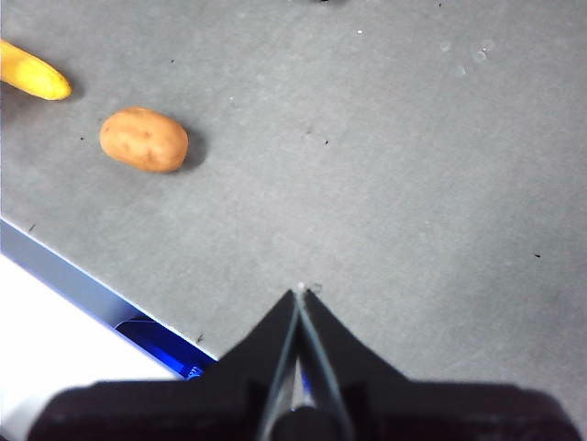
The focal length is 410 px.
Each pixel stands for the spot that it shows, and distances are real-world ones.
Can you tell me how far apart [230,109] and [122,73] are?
14.1 centimetres

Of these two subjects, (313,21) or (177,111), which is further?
(313,21)

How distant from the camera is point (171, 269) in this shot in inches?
16.69

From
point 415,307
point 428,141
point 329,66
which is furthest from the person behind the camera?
point 329,66

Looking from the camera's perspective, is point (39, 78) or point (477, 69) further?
point (477, 69)

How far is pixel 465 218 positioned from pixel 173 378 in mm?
331

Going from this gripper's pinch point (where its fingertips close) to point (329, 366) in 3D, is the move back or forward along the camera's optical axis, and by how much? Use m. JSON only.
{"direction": "back", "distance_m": 0.050}

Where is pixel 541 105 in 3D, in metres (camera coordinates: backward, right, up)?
(-0.474, 0.274, 0.130)

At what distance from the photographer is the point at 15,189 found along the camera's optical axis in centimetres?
45.3

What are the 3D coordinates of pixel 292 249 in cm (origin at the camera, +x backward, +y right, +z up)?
(-42.8, -0.9, -3.1)

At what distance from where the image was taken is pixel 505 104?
1.559 feet

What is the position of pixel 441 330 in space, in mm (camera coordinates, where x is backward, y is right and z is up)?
(-400, 136, -107)

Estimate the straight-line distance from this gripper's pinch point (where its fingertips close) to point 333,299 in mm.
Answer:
285

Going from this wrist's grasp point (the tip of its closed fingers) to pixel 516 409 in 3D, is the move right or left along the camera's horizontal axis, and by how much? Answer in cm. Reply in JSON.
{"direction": "right", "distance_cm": 2.8}

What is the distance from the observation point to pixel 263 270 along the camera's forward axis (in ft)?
1.384

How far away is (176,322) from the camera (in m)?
0.408

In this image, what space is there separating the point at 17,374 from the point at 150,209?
0.650ft

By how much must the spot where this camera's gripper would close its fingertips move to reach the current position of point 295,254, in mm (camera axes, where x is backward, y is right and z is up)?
(-293, -5, -10)

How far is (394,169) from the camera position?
454mm

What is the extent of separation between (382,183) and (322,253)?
102 mm

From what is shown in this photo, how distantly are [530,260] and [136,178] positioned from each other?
42.3 cm

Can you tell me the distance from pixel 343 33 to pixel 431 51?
4.29 inches

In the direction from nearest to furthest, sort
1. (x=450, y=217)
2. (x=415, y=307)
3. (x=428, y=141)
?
(x=415, y=307) → (x=450, y=217) → (x=428, y=141)

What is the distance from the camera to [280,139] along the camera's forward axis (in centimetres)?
46.8

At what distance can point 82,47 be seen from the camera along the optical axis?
511 millimetres

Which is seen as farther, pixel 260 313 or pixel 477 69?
pixel 477 69

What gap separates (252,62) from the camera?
0.501 meters
